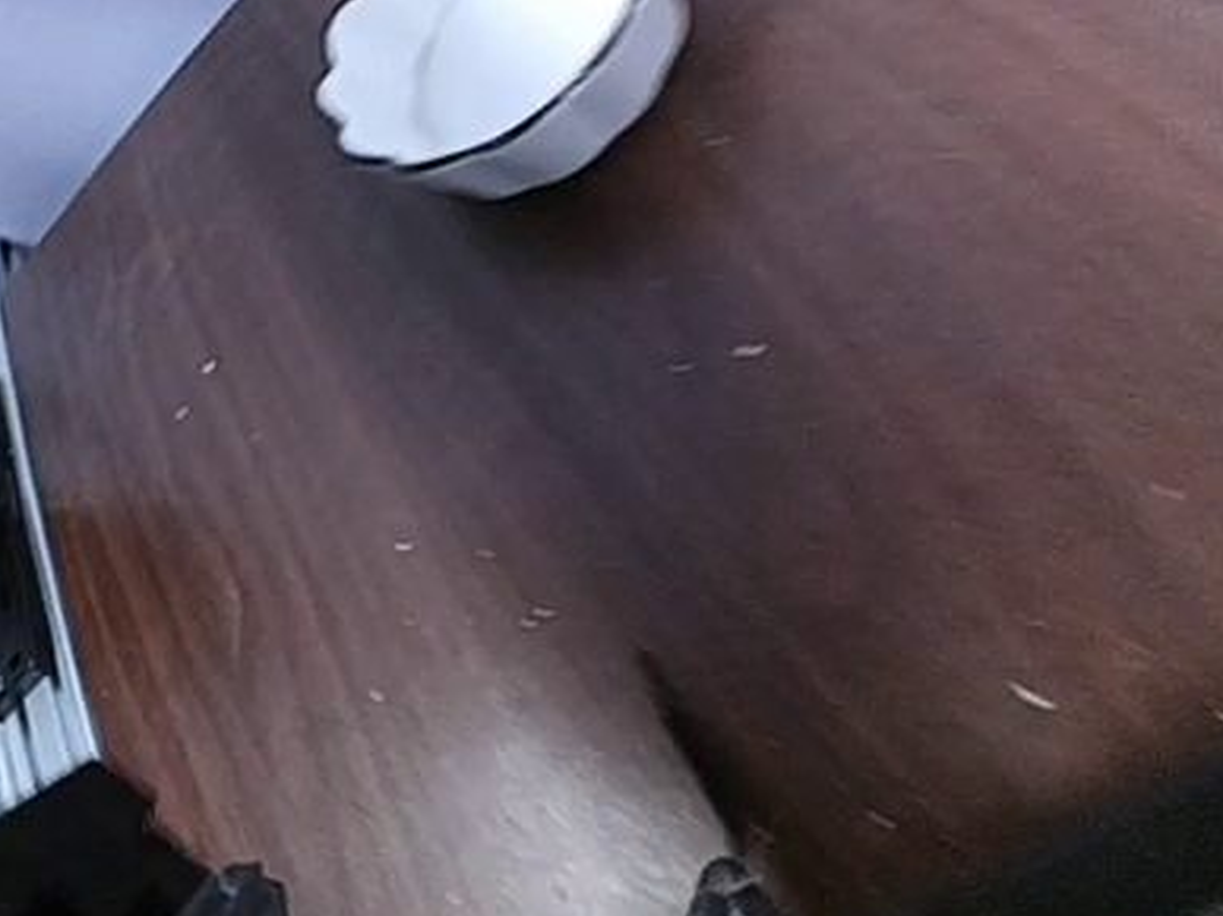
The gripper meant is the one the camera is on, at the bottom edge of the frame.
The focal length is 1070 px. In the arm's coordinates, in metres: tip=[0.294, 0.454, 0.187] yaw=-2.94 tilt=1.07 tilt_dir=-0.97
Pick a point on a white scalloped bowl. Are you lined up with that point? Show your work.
White scalloped bowl: pixel (513, 30)
Spot straight below the gripper: (909, 876)
Offset right in the image ≈ -0.082 m
Offset up in the image ≈ 0.296 m
Image right, in the arm's axes = (cos(yaw), sin(yaw)) = (cos(-2.94), sin(-2.94)) = (-0.980, -0.200)
Image up, in the arm's axes = (-sin(yaw), cos(yaw)) = (0.200, -0.980)
Move = offset right × image right + offset up × image up = -0.082 × (-0.980, -0.200) + 0.296 × (0.200, -0.980) = (0.140, -0.274) m
New position = tip + move = (0.294, 0.454) + (0.140, -0.274) = (0.434, 0.180) m
Length of the move = √(0.140² + (-0.274)²) = 0.308 m
Lined up (within 0.02 m)? 0.308 ≥ 0.02, so no
